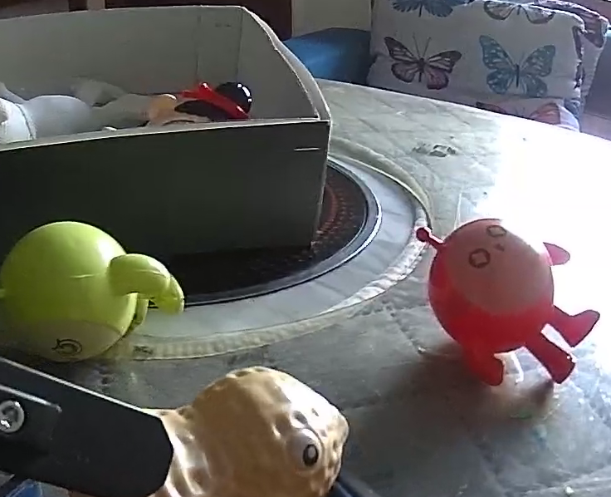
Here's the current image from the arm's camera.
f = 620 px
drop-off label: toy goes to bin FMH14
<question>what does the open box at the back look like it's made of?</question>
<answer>it looks like it's made of cardboard.</answer>
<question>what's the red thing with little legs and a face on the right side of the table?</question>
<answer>it's a round red toy figure.</answer>
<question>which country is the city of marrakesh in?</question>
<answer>morocco</answer>
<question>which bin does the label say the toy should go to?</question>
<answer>the toy should go to bin FMH14.</answer>
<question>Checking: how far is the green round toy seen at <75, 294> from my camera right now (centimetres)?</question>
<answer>18.7 cm</answer>
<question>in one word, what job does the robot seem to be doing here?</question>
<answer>tidying</answer>
